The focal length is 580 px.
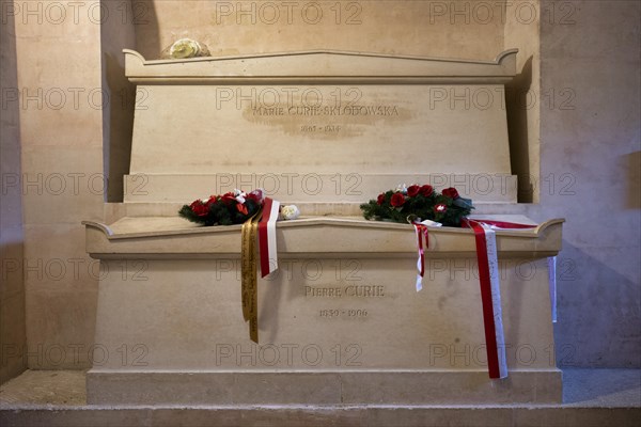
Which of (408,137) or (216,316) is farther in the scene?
(408,137)

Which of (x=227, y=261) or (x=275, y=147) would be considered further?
(x=275, y=147)

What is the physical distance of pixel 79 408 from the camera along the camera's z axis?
3.63 m

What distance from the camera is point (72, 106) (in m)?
4.57

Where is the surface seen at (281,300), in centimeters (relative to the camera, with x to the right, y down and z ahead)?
(-25, 55, 368)

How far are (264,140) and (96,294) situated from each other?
1.84 meters

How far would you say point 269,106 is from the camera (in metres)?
4.76

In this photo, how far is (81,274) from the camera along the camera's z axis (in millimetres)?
4652

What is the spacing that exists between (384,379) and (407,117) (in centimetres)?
216

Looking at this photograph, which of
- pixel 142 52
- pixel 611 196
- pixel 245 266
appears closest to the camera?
pixel 245 266

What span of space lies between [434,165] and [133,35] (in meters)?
3.10

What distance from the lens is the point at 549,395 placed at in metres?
3.67

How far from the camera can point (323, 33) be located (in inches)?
218

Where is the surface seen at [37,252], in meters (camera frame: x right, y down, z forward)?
(-2.25, 0.31, 4.60)

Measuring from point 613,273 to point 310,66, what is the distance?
2.96 meters

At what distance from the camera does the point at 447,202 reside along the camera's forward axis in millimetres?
3838

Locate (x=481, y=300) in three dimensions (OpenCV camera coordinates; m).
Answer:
(1.03, 0.56, 3.69)

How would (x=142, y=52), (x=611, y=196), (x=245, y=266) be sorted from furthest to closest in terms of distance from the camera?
1. (x=142, y=52)
2. (x=611, y=196)
3. (x=245, y=266)

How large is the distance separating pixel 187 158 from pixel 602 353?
12.1 ft

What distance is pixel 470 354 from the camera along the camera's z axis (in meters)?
3.70

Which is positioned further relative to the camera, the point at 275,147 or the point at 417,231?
the point at 275,147

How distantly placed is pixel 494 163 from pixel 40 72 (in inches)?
146

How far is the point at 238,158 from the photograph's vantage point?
469 cm
